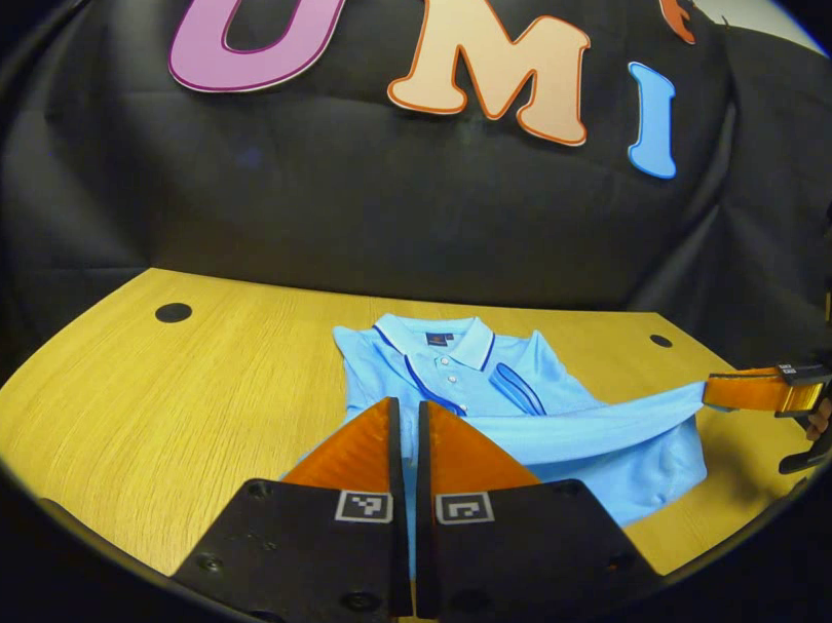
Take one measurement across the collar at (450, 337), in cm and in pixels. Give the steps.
Actual size ≈ 16.0 cm
Endpoints: (376, 323), (492, 346)
Size in pixels = √((492 − 376)² + (346 − 323)²) = 118 px
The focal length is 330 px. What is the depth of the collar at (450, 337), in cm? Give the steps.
Distance from the camera = focal length × actual size ÷ size in pixels = 330 × 16.0 ÷ 118 = 44.7 cm
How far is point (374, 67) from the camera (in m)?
0.37
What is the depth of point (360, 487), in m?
0.07
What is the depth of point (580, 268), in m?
0.56
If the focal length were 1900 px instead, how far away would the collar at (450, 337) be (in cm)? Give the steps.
Distance from the camera = focal length × actual size ÷ size in pixels = 1900 × 16.0 ÷ 118 = 257.6 cm
